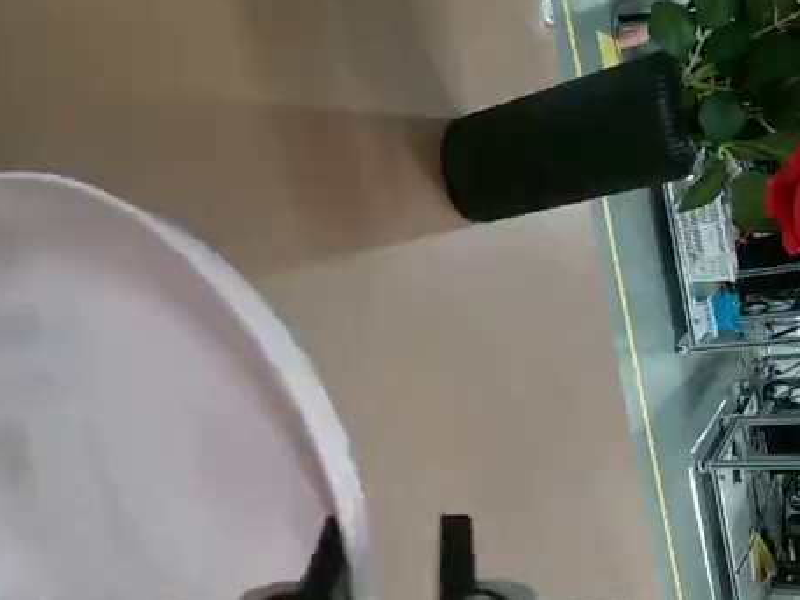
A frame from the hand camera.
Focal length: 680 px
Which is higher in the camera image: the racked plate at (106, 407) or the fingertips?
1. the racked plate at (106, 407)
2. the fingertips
1
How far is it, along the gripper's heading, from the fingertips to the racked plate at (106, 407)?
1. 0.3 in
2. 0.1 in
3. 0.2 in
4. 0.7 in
4
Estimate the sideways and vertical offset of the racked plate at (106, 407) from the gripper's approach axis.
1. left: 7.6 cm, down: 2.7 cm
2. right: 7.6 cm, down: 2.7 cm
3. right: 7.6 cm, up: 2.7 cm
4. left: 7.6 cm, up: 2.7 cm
4
